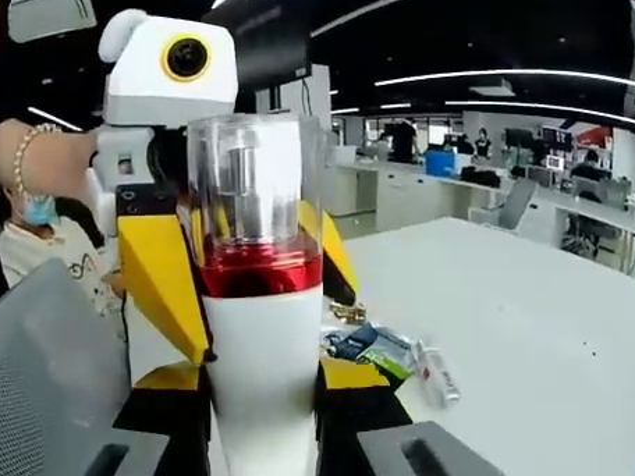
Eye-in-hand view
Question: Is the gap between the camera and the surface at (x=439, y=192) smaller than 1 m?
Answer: Nope.

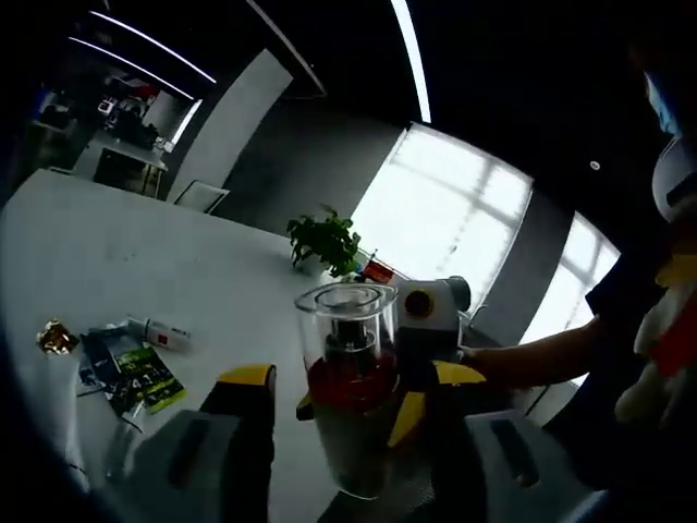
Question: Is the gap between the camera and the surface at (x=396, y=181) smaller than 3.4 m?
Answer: Yep.

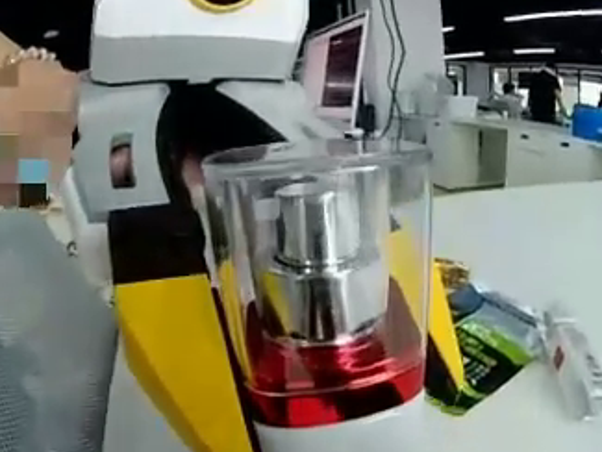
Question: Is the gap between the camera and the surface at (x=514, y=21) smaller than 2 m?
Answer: Nope.

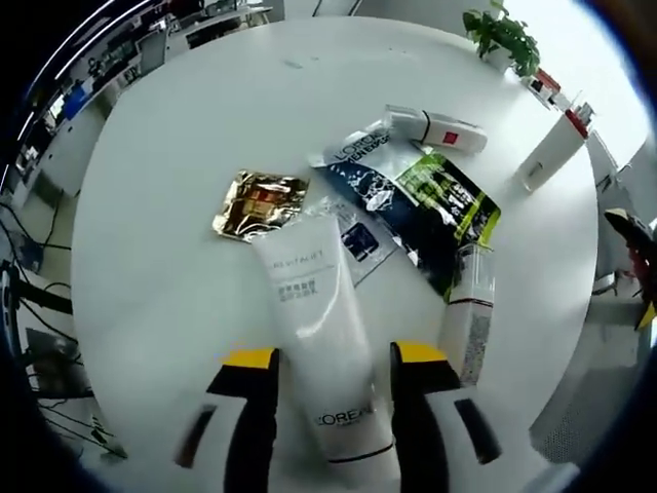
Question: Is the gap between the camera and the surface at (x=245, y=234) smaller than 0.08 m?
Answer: Nope.

